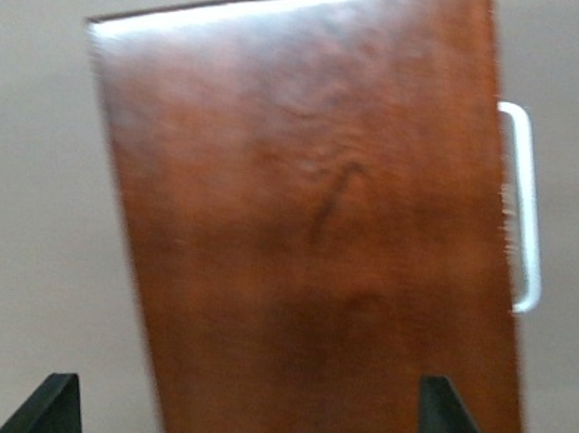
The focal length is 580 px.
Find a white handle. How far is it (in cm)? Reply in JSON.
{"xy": [521, 128], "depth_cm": 58.0}
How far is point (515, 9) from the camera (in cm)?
56.2
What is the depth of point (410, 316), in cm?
39.0
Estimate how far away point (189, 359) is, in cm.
39.6
